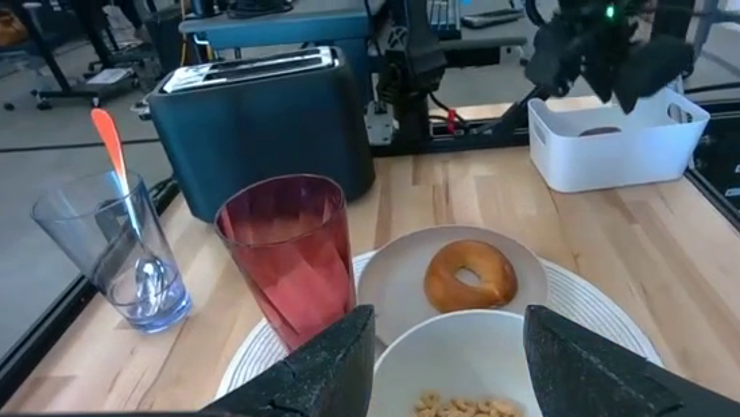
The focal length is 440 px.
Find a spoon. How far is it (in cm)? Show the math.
Location: (143, 274)
Edges: (108, 113), (157, 309)
Apparent size = sqrt((157 - 108)^2 + (309 - 113)^2) = 202 px
Physical size: about 18.6 cm
Depth = focal length * physical size / apparent size = 440 * 18.6 / 202 = 40.5 cm
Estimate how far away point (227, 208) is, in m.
0.309
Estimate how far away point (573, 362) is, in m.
0.079
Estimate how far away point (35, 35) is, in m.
3.791
